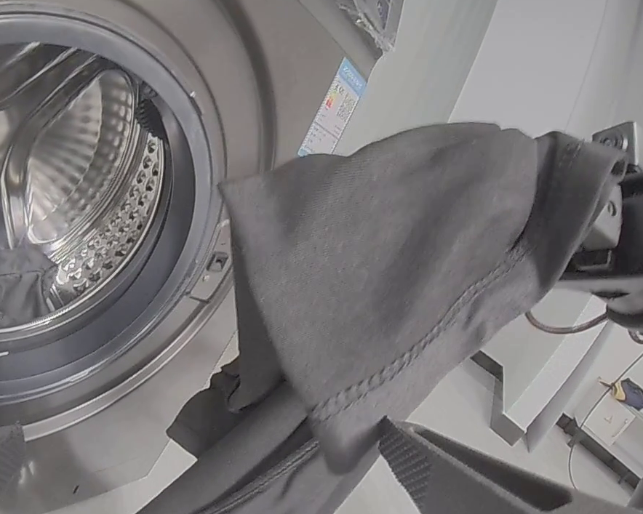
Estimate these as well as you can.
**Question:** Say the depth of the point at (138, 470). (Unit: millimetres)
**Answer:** 505 mm

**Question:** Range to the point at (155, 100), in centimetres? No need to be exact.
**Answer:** 25 cm

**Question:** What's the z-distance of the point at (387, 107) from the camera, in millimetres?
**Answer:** 1710 mm

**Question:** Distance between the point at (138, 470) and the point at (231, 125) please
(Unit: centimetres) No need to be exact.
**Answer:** 54 cm

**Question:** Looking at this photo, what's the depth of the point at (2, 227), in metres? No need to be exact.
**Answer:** 0.40 m

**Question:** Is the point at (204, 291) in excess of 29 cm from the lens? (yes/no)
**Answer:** yes

